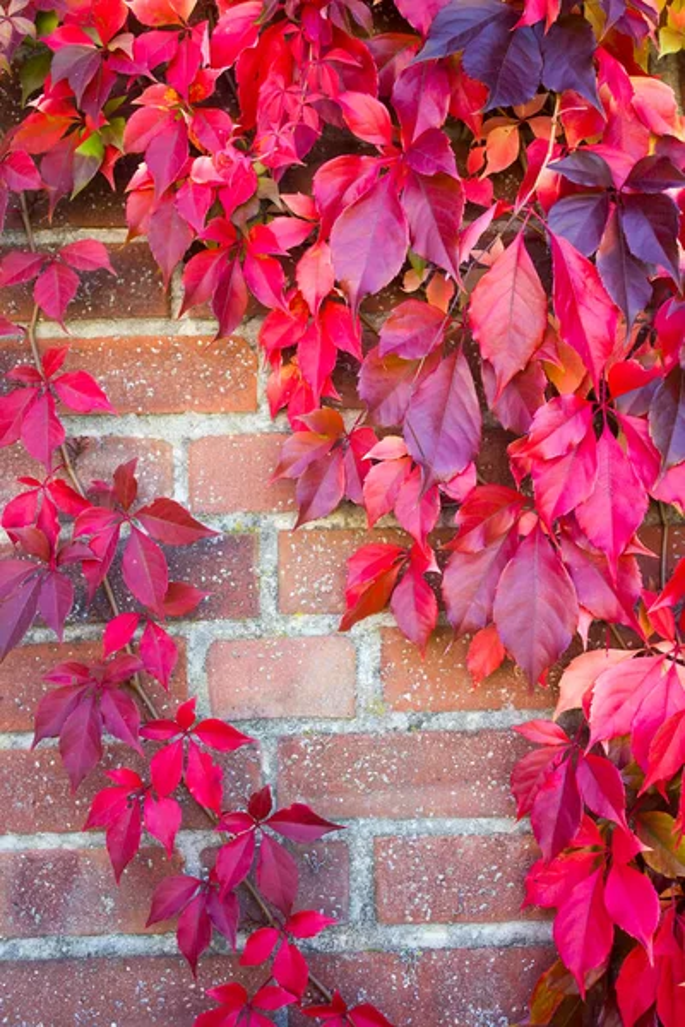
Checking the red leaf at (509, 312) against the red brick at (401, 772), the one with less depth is the red leaf.
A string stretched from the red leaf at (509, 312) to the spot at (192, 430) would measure 30 centimetres.
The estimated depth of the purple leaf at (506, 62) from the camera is 100 centimetres.
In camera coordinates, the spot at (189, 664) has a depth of 118 centimetres.
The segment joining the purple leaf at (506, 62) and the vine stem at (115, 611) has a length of 50 centimetres.
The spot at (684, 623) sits 112 centimetres from the camera.
